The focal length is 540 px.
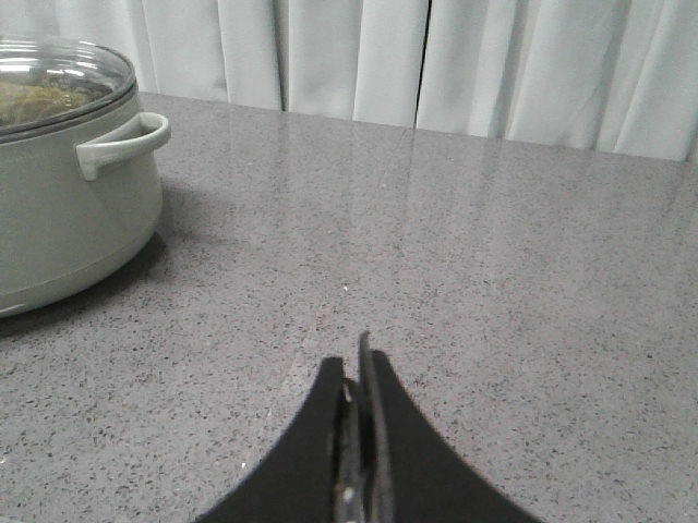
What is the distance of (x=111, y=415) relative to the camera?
1.043ft

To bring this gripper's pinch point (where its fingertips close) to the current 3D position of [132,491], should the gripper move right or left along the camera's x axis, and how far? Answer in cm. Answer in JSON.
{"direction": "left", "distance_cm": 11.2}

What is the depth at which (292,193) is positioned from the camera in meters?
0.577

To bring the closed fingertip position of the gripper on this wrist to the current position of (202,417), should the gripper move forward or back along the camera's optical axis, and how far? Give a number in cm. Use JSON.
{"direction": "forward", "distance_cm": 20.3}

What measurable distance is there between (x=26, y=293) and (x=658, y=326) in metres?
0.455

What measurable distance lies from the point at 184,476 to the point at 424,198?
38.4 centimetres

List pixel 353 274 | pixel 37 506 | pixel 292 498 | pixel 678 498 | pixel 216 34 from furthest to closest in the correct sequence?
1. pixel 216 34
2. pixel 353 274
3. pixel 678 498
4. pixel 37 506
5. pixel 292 498

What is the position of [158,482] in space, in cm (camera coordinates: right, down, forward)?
(-9.8, 12.2, 28.3)

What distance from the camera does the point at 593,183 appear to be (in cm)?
63.9

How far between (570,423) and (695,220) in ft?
1.178

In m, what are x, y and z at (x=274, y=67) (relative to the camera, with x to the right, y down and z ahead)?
(-0.103, -0.263, 0.778)

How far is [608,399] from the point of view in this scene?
13.71 inches

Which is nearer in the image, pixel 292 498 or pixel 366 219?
pixel 292 498

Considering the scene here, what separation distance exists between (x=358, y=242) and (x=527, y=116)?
1.211 ft

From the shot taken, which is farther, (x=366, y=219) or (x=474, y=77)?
(x=474, y=77)

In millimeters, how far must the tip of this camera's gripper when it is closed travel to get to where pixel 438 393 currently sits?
242

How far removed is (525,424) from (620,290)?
0.189m

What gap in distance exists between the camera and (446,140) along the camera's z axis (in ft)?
2.426

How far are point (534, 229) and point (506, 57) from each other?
0.912 feet

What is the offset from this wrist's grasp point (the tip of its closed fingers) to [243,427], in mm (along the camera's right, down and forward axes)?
(-62, 72, 198)

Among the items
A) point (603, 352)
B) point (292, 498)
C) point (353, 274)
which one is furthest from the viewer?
point (353, 274)

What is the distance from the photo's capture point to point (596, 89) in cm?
68.9

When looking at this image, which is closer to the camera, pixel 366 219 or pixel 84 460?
pixel 84 460

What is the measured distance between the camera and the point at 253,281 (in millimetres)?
436

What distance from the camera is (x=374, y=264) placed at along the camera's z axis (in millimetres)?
467

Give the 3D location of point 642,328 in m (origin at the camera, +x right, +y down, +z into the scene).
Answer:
(0.226, 0.060, 0.411)

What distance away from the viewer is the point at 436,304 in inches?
16.68
